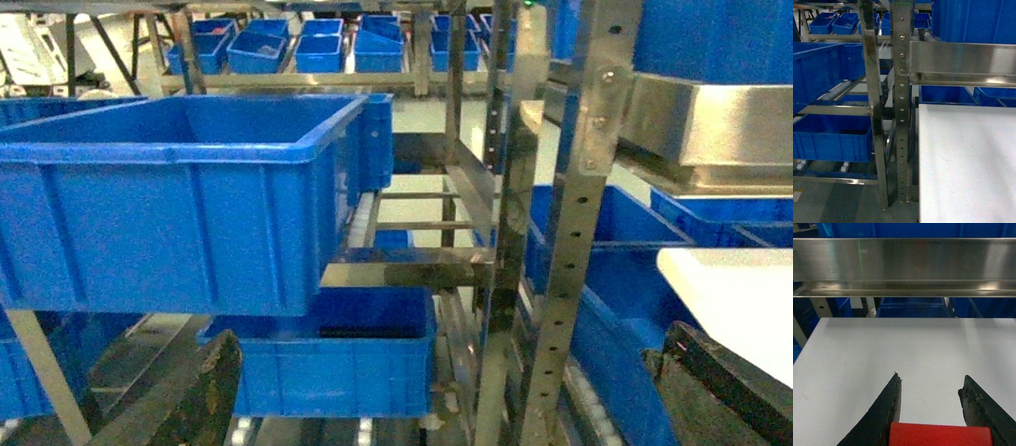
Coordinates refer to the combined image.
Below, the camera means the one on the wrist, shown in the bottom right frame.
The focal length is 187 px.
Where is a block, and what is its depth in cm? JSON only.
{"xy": [940, 434], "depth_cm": 6.2}
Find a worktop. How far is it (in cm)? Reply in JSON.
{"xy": [915, 353], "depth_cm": 36.0}
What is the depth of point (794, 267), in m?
0.309
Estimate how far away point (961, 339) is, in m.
0.387
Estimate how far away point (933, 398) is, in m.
0.291
